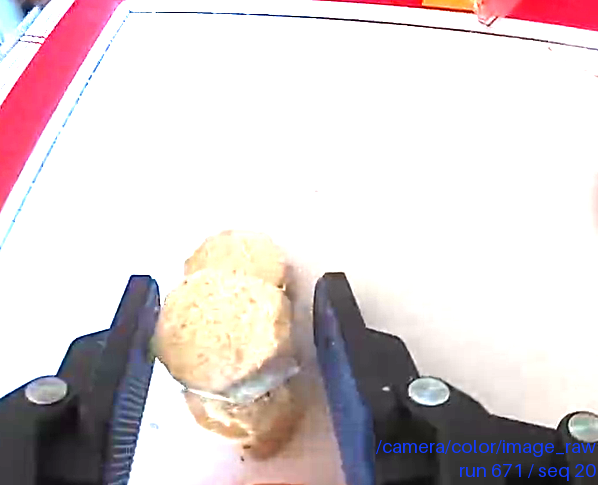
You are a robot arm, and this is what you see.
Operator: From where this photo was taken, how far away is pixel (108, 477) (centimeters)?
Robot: 7 centimeters.
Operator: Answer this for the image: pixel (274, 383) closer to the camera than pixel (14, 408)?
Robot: No.
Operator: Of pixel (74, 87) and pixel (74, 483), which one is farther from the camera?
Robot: Pixel (74, 87).
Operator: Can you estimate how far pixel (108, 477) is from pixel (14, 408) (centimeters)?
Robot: 2 centimeters.
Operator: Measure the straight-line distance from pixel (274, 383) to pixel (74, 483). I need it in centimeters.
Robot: 4 centimeters.
